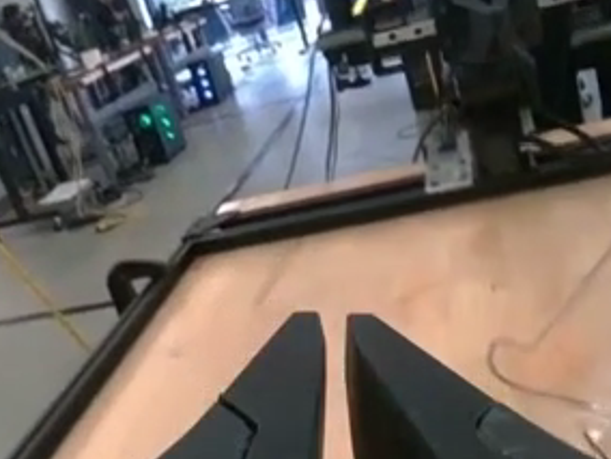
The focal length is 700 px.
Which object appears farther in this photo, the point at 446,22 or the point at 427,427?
the point at 446,22

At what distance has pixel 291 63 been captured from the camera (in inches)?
201.01

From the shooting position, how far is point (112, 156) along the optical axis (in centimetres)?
430.0

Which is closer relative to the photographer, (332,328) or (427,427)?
(427,427)

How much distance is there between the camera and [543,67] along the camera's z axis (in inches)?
40.66

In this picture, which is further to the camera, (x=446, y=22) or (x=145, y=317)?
(x=145, y=317)

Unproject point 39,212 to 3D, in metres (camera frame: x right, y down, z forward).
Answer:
(-1.572, -0.102, 4.043)

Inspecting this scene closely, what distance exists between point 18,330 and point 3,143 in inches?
62.63

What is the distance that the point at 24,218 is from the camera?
162.36 inches

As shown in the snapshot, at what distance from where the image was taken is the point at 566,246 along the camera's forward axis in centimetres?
60.0

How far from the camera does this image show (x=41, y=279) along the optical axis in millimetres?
3365

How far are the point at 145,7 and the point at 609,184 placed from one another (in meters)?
4.835

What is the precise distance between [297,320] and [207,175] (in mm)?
3973

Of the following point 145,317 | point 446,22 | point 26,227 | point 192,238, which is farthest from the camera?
point 26,227

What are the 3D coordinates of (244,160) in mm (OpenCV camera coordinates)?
(-361, -401, 4050)

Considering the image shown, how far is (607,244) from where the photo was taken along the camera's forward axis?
0.585 metres

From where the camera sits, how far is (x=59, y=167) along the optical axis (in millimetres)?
4184

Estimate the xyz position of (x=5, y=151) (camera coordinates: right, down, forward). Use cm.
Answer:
(-179.0, -46.2, 406.2)

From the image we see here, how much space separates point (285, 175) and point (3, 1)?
2401 millimetres

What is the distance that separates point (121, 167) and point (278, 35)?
1.547 metres

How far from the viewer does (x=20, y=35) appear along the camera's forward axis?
4.088m

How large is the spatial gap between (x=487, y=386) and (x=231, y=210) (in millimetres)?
503

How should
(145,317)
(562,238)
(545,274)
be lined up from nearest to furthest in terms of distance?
(545,274)
(562,238)
(145,317)
